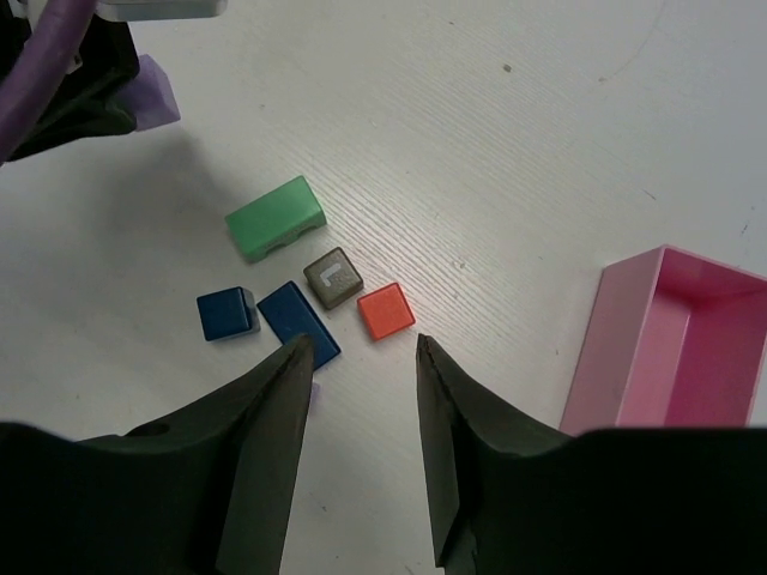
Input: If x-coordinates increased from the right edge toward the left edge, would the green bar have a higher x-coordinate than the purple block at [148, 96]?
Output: No
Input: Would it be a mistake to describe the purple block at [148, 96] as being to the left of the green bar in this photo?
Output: No
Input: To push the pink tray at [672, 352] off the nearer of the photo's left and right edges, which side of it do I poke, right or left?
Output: Left
